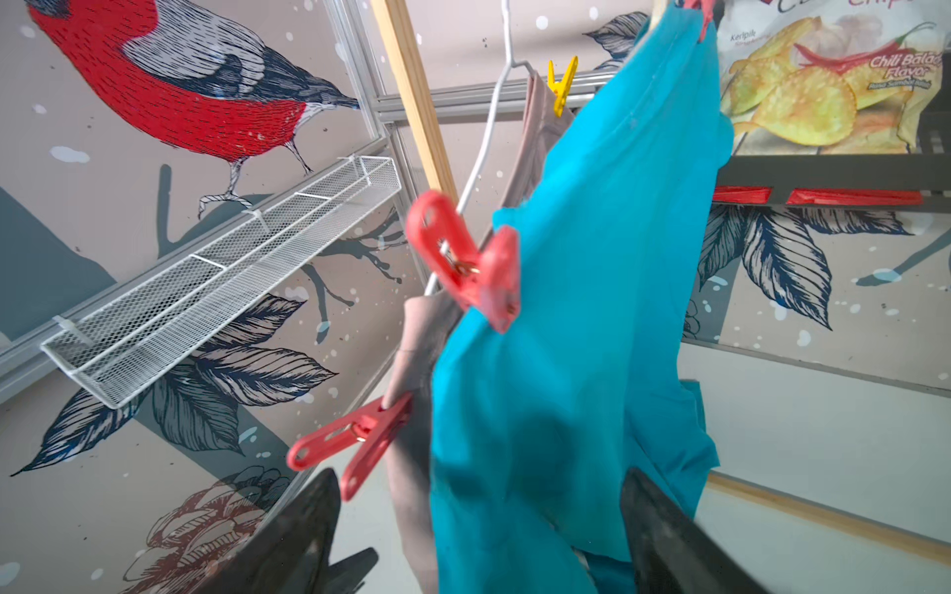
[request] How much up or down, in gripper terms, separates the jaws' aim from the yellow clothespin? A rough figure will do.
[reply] up by 4in
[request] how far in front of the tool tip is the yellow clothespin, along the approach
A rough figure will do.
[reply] 12in
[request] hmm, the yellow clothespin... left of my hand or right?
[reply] right
